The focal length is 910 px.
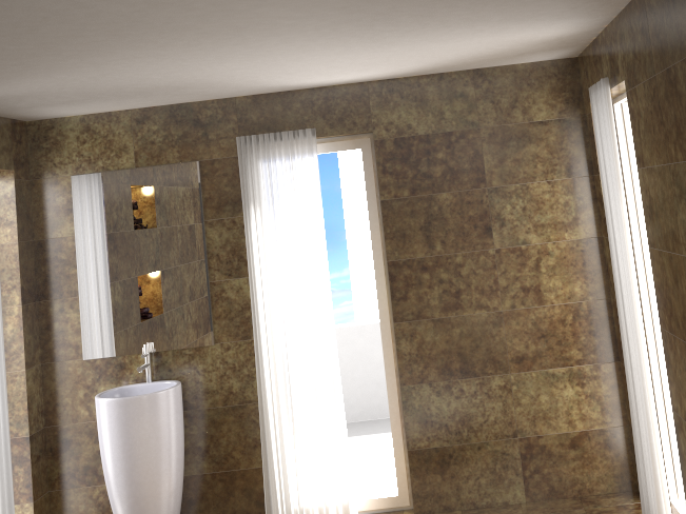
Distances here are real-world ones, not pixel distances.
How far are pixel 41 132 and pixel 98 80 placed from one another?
1367mm

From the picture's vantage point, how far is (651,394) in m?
4.43

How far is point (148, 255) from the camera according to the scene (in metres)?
5.58

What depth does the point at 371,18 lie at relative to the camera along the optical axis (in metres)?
3.55

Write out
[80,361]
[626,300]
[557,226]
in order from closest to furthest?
[626,300]
[557,226]
[80,361]

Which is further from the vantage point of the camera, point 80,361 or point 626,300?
point 80,361

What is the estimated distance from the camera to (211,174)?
5.52m

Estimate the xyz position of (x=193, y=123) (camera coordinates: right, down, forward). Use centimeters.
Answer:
(-90, -80, 551)

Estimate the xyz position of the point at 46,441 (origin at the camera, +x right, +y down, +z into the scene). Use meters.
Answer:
(-1.69, 1.03, 5.71)

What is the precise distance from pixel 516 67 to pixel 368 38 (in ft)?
5.25

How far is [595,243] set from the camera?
530 centimetres

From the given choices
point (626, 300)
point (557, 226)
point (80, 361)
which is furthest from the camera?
point (80, 361)

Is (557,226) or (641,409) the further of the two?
(557,226)

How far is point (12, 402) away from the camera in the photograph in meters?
5.51

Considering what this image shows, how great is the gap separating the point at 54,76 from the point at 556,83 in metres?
2.80

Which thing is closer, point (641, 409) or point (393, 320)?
point (641, 409)

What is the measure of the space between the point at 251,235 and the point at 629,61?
8.21ft

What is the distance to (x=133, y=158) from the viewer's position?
219 inches

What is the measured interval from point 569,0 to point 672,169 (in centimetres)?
80

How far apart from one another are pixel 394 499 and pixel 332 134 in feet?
7.04

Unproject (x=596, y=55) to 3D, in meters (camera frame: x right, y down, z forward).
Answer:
(1.34, -1.05, 4.62)

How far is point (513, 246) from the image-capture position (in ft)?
17.5

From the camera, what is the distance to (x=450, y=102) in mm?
5335
